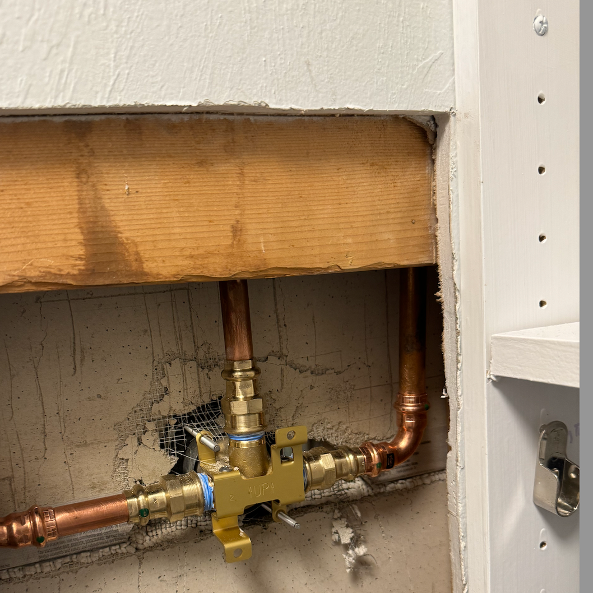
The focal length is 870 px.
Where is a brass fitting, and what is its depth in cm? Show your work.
Location: (166, 498)
Endpoints: (128, 506), (203, 491)
Apparent size = √((203 − 128)² + (506 − 491)²) = 76 px
Actual size ≈ 4.3 cm
Depth = focal length × actual size / apparent size = 870 × 4.3 / 76 = 49.2 cm
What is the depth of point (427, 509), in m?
0.628
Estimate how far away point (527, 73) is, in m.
0.423
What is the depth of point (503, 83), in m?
0.417
